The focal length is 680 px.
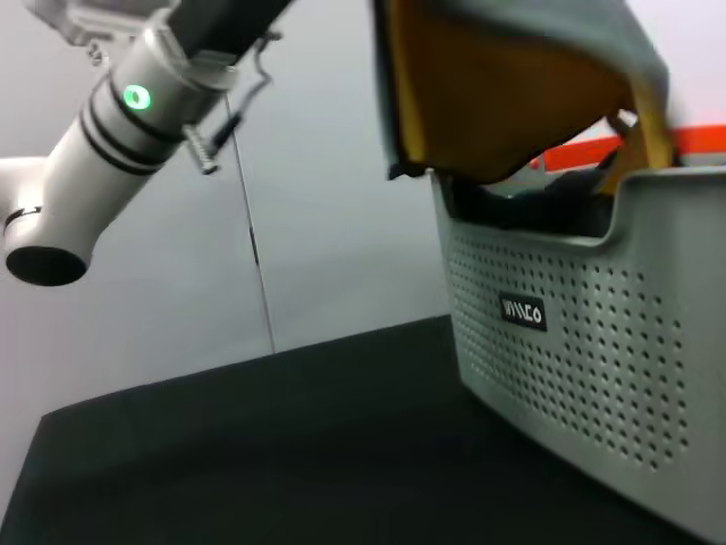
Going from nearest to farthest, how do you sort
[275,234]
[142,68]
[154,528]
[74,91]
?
1. [142,68]
2. [154,528]
3. [74,91]
4. [275,234]

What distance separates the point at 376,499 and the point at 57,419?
39.0cm

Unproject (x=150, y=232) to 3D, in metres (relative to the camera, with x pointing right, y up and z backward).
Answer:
(-0.232, 0.045, -0.725)

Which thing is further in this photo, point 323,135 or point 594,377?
point 323,135

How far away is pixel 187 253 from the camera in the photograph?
73.9 centimetres

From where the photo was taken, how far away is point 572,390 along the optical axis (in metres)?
0.419

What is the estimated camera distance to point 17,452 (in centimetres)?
71.4

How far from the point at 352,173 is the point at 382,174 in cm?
3.6

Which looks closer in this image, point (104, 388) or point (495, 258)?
point (495, 258)

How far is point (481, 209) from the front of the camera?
0.504 meters

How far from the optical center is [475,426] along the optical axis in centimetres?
53.5

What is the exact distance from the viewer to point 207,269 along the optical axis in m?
0.748

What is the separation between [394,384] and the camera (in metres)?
0.642

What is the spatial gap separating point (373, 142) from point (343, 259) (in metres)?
0.138

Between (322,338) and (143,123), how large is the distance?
1.471 ft

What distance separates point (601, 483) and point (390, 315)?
1.399 ft

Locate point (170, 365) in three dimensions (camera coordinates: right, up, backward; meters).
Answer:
(-0.218, -0.098, -0.752)

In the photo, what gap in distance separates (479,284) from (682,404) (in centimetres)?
19.3

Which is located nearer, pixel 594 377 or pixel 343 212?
pixel 594 377

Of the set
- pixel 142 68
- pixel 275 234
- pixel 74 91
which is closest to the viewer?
pixel 142 68

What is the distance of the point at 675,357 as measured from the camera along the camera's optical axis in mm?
335

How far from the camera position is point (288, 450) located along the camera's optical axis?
0.545 meters

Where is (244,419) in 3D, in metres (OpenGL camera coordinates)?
(-0.113, -0.129, -0.614)
